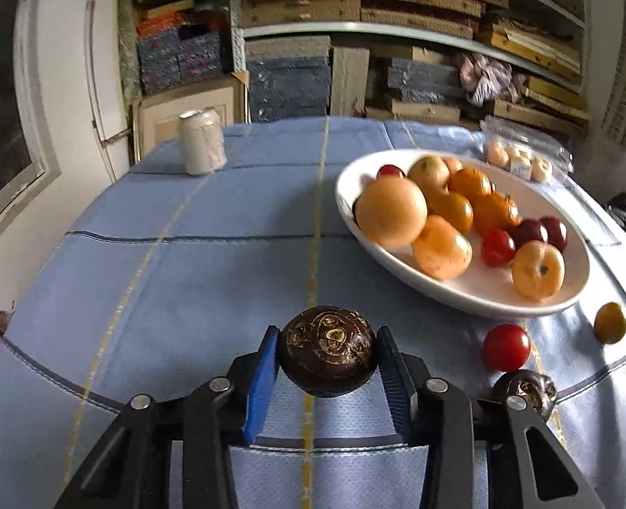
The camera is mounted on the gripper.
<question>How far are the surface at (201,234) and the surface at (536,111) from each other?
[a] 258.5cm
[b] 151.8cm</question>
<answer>[b]</answer>
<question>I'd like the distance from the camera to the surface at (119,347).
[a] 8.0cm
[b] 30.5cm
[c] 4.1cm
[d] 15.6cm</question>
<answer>[d]</answer>
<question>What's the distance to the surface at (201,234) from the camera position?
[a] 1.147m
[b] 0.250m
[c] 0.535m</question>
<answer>[b]</answer>
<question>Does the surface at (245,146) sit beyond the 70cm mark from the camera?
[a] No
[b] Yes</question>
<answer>[a]</answer>
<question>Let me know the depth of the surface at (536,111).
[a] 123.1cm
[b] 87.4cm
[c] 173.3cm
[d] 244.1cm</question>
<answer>[b]</answer>
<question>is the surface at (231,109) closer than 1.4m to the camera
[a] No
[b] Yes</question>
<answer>[b]</answer>
